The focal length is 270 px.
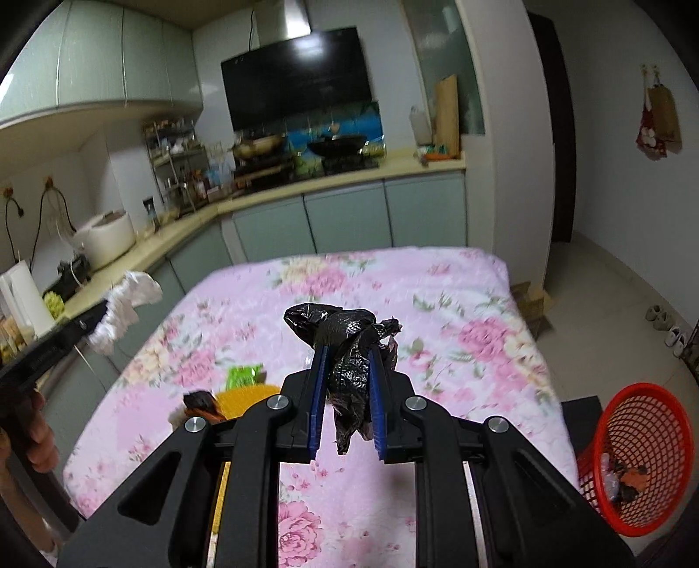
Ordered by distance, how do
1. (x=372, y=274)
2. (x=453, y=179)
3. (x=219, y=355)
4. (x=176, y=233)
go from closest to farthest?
(x=219, y=355) → (x=372, y=274) → (x=176, y=233) → (x=453, y=179)

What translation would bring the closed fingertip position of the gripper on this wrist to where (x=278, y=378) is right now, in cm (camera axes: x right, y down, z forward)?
(-8.8, 7.9, 18.9)

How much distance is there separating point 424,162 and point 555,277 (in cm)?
119.9

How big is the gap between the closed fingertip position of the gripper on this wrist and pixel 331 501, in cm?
15.7

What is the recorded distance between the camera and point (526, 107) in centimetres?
65.8

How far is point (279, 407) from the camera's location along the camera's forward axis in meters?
0.072

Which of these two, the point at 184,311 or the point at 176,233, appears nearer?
the point at 184,311

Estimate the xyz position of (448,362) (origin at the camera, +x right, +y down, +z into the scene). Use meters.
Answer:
(0.115, 0.086, 0.285)

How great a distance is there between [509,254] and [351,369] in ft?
3.651

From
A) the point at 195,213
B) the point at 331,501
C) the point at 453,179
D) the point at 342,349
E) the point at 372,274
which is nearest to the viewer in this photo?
the point at 342,349

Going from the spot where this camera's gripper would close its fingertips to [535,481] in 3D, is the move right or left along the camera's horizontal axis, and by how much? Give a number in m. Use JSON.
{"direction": "right", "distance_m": 0.048}

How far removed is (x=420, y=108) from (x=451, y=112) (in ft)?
1.724

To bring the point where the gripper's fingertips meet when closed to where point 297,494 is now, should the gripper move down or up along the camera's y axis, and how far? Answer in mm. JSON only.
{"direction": "down", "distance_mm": 151}

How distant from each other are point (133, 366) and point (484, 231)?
1.242 metres

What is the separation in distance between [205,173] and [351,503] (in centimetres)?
179.5

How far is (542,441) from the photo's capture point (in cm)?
16.6

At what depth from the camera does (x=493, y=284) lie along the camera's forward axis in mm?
397

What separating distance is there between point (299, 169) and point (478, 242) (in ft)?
3.558

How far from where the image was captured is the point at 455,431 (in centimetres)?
6.1

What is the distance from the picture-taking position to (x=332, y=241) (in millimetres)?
1251

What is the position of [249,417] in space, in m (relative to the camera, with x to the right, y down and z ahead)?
(-0.028, 0.037, 0.067)

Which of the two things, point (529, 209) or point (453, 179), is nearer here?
point (529, 209)

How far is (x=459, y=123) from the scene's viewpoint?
98.4 centimetres

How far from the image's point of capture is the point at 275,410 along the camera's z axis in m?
0.071

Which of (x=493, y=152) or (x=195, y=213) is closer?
(x=493, y=152)

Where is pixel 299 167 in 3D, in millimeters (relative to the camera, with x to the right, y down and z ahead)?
(-309, -765, 1583)

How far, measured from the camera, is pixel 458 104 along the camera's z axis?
35.69 inches
